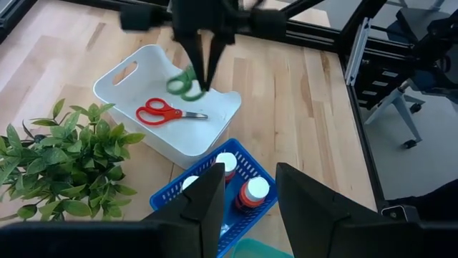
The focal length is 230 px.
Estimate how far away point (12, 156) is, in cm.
20.2
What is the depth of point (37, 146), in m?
0.202
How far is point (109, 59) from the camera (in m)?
0.465
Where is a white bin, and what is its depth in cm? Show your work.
Position in the image: (137, 74)
Endpoints: (113, 68), (219, 136)
Span in the image = sqrt((219 - 113)**2 + (136 - 68)**2) = 126 px
True span ~ 20.1 cm
Depth = focal length * true span / span in the image = 230 * 20.1 / 126 = 36.7 cm
